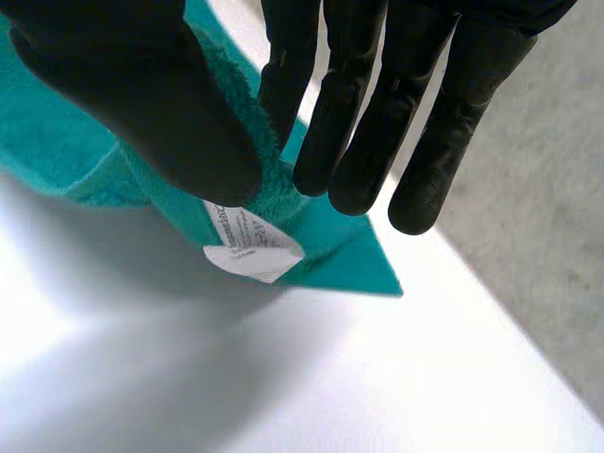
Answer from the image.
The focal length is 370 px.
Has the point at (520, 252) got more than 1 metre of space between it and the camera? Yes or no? No
